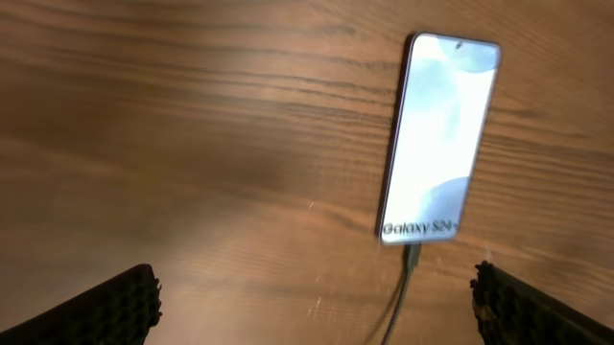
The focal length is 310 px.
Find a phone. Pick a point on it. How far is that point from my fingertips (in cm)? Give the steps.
Where the fingertips would meet: pixel (304, 283), depth ≈ 9.5 cm
Phone: pixel (446, 82), depth ≈ 22.0 cm
Ahead = object depth - fingertip depth = 22.0 - 9.5 = 12.5 cm
Right of the fingertips ≈ 9.9 cm
Down from the fingertips ≈ -9.8 cm
Straight-line distance = √(ahead² + right² + down²) = √(12.5² + 9.9² + (-9.8)²) = 18.7 cm
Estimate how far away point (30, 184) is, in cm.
17.5
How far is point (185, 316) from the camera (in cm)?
22.6
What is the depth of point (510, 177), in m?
0.276
